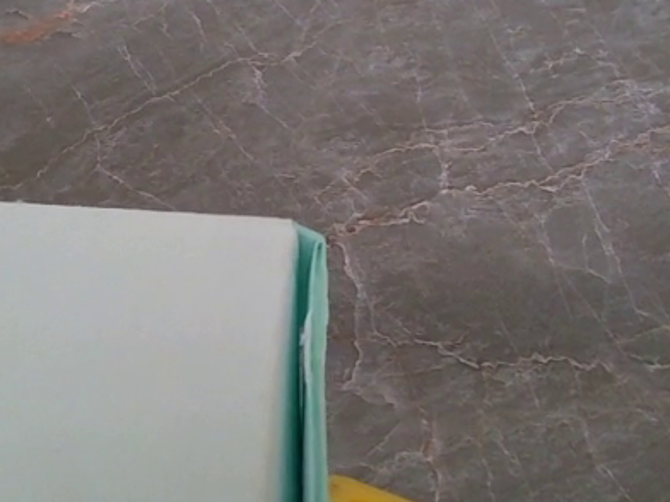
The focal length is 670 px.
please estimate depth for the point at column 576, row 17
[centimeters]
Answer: I'd estimate 21.5 cm.
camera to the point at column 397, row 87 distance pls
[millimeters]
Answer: I'd estimate 201 mm.
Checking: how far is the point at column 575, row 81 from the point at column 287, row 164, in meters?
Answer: About 0.091 m apart.
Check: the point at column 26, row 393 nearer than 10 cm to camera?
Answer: yes
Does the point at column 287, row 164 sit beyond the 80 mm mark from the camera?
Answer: yes
